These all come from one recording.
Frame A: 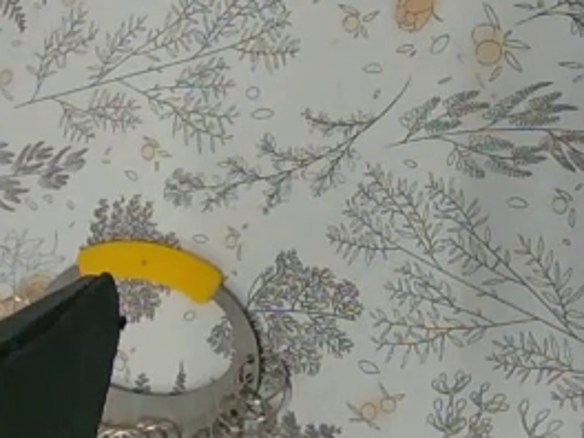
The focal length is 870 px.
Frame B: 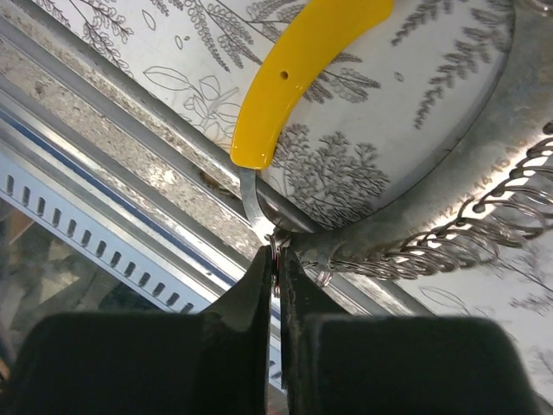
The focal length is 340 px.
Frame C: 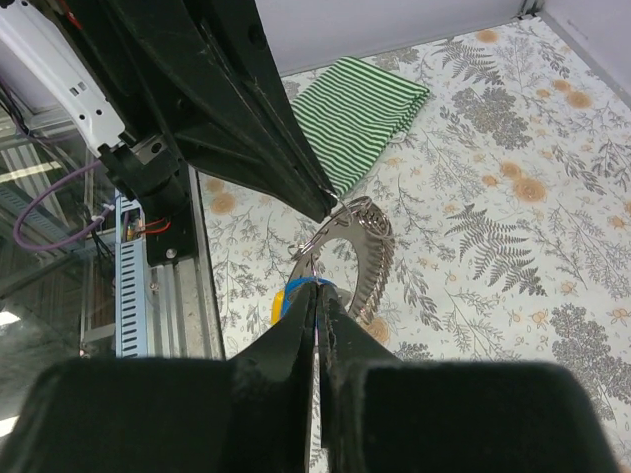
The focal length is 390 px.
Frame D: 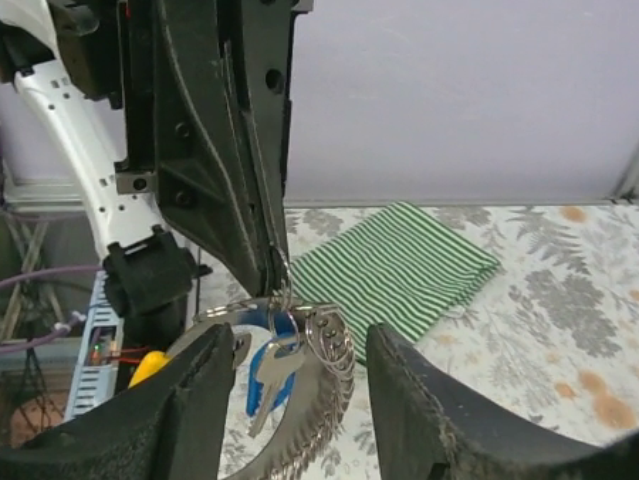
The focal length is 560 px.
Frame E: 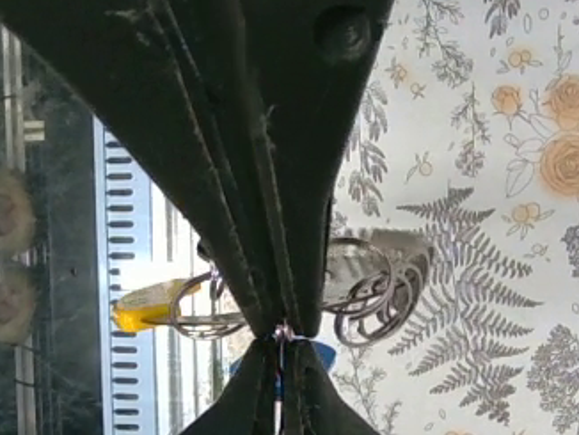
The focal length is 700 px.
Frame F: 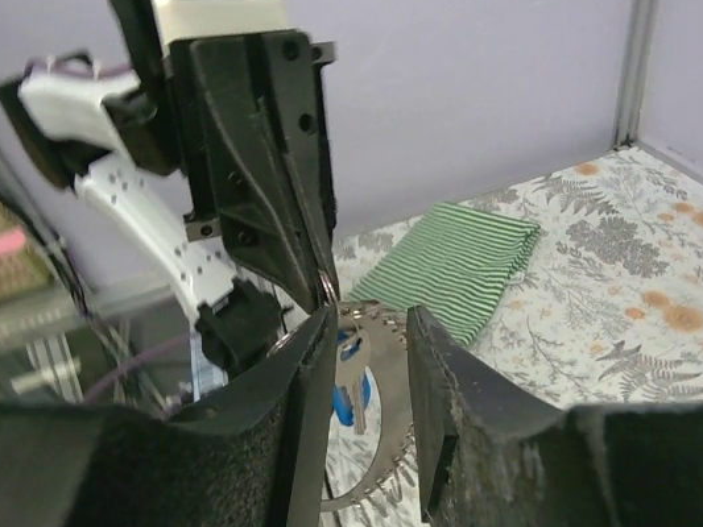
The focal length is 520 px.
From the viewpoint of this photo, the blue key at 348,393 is twenty-one centimetres away.
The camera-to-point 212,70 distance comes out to twenty-one centimetres.
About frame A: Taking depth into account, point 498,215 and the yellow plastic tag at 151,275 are sixteen centimetres apart.
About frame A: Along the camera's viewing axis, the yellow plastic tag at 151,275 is forty centimetres out.
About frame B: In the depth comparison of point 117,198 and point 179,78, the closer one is point 179,78.
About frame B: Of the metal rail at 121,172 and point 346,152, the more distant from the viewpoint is the metal rail at 121,172.
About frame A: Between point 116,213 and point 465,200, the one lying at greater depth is point 116,213.
